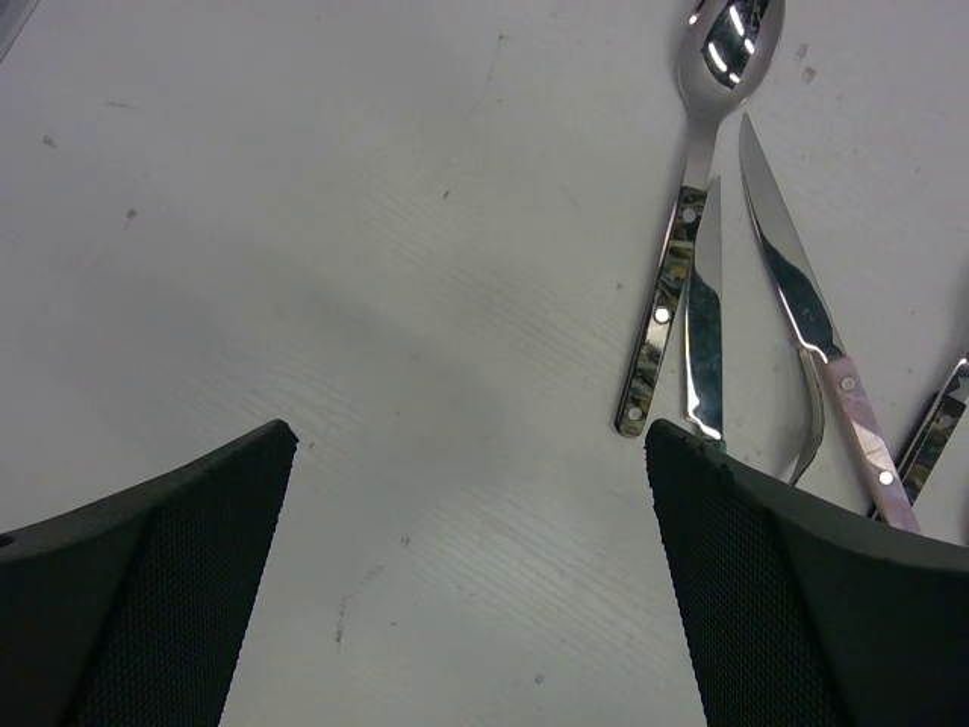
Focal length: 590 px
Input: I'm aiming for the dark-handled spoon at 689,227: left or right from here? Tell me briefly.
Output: Right for the dark-handled spoon at 689,227.
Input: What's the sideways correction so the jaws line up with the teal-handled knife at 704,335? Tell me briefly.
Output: 0.106m to the right, approximately.
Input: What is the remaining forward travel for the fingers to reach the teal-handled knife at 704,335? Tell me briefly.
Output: Approximately 0.111m.
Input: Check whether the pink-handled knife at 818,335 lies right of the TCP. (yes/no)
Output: Yes.
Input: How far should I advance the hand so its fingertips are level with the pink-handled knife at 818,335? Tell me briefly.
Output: 0.110m in the pointing direction.
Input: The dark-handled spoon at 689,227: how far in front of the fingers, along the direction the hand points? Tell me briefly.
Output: Approximately 0.140m.
